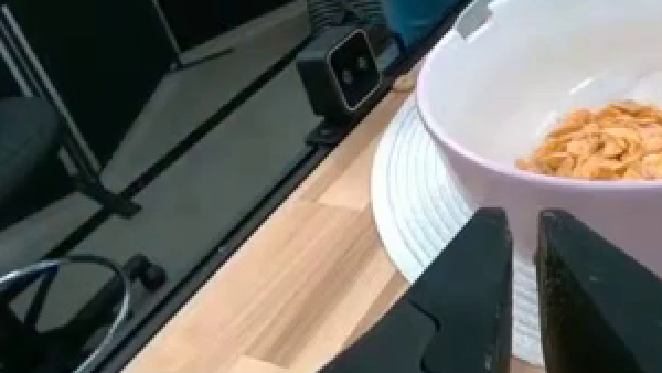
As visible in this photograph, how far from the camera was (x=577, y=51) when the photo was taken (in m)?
0.336

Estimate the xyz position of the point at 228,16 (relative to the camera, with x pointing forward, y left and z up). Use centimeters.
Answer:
(330.9, 44.8, 77.1)

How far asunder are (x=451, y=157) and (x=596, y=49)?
137mm

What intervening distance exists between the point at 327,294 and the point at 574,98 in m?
0.154

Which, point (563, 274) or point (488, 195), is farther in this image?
point (488, 195)

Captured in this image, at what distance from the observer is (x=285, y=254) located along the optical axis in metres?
0.390

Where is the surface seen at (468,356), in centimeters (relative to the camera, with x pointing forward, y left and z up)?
(6.5, -1.3, -1.5)

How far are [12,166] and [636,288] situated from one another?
1.662 m

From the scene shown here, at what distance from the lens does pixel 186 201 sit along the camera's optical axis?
90.37 inches

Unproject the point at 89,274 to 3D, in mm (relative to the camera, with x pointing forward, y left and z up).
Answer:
(2133, 642, -233)

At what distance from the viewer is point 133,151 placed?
269.8 centimetres

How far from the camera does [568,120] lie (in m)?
0.335

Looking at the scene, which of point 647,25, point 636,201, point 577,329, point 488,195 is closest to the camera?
point 577,329

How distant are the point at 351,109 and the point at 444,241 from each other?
155 millimetres

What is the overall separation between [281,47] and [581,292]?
10.255ft

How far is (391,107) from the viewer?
480 mm

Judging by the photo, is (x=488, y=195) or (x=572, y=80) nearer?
(x=488, y=195)

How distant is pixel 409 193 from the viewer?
15.48 inches

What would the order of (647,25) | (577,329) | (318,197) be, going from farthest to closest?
(318,197) → (647,25) → (577,329)

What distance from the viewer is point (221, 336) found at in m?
0.356

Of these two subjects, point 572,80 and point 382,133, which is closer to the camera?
point 572,80

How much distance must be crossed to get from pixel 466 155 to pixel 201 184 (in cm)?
216.8

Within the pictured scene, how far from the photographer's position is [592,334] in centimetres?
8.0
